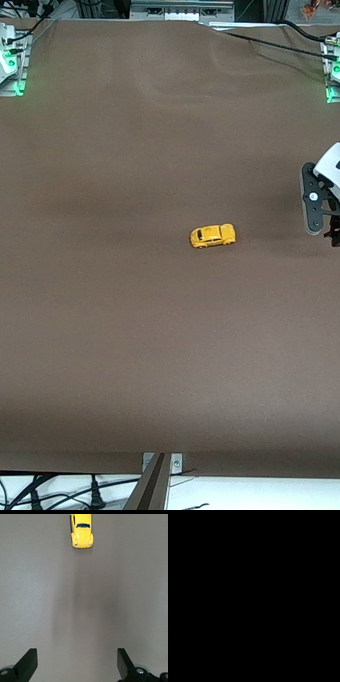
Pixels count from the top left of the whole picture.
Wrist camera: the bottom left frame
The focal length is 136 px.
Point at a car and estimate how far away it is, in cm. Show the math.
Location: (82, 529)
Opposite edges: (70, 531), (91, 530)
Span in pixels = sqrt((91 - 70)^2 + (531 - 530)^2) = 21 px
Actual span: about 4.5 cm
Distance from the camera = focal length * actual span / span in pixels = 136 * 4.5 / 21 = 29.1 cm
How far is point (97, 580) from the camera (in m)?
0.33
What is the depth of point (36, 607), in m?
0.31
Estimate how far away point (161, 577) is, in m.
0.36
